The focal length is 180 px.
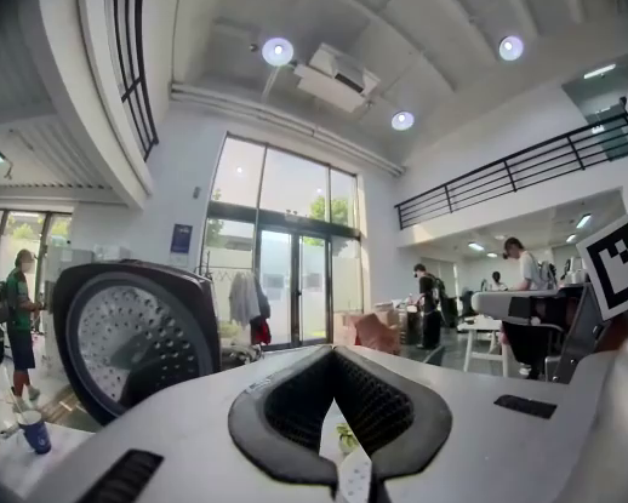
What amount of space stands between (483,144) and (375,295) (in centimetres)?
446.9

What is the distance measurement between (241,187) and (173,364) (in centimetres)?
378.1

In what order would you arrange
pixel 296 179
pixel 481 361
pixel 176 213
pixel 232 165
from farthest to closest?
1. pixel 296 179
2. pixel 232 165
3. pixel 176 213
4. pixel 481 361

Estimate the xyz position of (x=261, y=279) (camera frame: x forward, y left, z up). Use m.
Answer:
(3.348, 0.980, -0.512)

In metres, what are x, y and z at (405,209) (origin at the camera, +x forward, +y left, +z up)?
(4.961, -2.667, 1.270)

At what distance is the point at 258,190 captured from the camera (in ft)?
11.851

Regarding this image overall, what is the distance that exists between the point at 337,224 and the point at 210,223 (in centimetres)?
274.9

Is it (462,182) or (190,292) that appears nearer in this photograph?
(190,292)

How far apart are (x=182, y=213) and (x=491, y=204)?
5.822 m

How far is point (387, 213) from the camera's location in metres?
5.008

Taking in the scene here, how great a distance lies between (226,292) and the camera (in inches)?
114.32

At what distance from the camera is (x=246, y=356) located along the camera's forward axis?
2361 mm

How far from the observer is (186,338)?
7.52 inches

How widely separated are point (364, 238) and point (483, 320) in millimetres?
3348

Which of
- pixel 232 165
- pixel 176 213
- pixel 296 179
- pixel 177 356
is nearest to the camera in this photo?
pixel 177 356

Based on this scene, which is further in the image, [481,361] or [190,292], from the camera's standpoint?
[481,361]

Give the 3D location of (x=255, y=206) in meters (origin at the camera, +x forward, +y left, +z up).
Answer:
(3.521, 1.157, 0.881)

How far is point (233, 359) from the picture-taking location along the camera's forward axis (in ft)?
7.815

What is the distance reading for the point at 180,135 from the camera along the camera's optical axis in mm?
2771

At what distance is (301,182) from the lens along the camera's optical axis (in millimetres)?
4167

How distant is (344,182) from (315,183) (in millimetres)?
994

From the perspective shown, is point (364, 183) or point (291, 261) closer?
point (291, 261)

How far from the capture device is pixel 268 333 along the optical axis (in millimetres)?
2775
